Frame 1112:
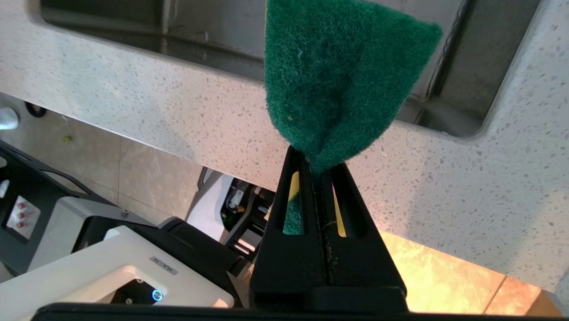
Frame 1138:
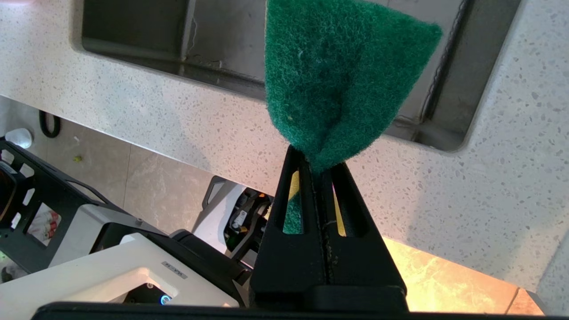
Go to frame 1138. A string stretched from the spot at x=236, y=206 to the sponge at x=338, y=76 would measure 106.1 centimetres.
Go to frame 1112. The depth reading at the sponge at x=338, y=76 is 10.0 centimetres.
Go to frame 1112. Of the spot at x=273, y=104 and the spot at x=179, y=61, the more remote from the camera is the spot at x=179, y=61.
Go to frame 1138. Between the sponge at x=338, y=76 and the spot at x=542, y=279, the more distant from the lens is the spot at x=542, y=279.
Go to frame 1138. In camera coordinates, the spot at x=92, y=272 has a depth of 31.7 centimetres.
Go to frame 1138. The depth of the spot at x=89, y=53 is 40.1 centimetres.
